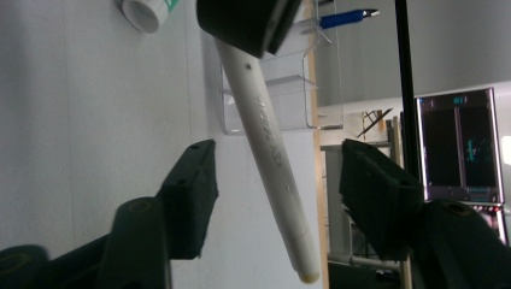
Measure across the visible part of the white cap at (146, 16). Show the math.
Actual span ≈ 2.6 cm
Opposite edges: (127, 16), (165, 16)
Span in the image = 165 − 127 = 38 px
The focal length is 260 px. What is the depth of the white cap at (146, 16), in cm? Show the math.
Depth = focal length × actual span ÷ span in the image = 260 × 2.6 ÷ 38 = 17.8 cm
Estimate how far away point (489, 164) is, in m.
1.270
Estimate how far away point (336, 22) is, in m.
0.247
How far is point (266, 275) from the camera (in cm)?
30.9
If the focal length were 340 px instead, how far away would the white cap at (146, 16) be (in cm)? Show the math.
Depth = focal length × actual span ÷ span in the image = 340 × 2.6 ÷ 38 = 23.3 cm
